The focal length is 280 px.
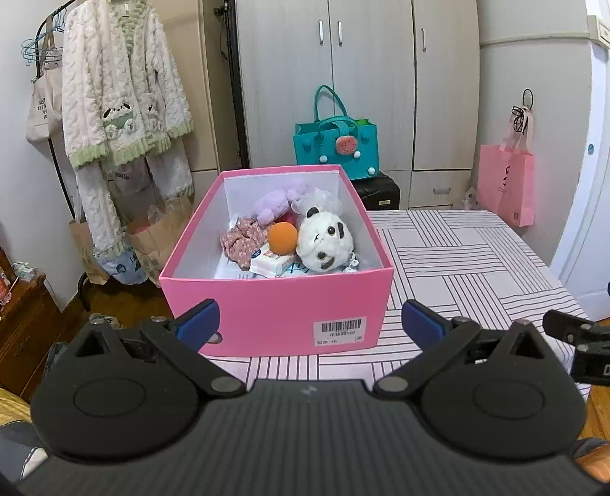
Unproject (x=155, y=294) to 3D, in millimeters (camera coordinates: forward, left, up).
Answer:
(1304, 787, -302)

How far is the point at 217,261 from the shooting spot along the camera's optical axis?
412mm

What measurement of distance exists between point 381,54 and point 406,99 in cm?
21.9

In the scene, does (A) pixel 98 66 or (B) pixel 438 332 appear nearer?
(B) pixel 438 332

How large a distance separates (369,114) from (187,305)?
106.6 cm

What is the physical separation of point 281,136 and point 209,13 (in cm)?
70.4

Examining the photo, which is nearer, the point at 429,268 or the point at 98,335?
the point at 98,335

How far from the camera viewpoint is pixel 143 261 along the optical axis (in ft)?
3.39

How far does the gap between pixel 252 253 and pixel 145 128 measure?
775 mm

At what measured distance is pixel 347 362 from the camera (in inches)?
10.76

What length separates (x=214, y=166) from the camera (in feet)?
4.08

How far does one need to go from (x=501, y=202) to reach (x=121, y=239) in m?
1.41

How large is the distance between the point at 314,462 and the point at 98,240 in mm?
1022

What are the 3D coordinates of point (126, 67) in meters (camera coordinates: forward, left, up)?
(0.682, 0.604, 0.561)

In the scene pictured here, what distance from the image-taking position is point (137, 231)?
104.8 cm

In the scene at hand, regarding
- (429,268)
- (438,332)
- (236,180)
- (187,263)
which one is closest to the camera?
(438,332)

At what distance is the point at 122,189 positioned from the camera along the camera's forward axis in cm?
119.5

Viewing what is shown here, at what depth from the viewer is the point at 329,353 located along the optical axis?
284mm

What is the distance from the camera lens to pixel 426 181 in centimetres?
124.8

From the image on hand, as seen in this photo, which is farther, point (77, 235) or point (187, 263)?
point (77, 235)

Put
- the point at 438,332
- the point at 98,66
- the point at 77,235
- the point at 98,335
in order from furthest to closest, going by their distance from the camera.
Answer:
the point at 77,235 → the point at 98,66 → the point at 438,332 → the point at 98,335

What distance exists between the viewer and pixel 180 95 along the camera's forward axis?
94.7 cm

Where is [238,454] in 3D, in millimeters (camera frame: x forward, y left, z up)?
(36, 12, -36)
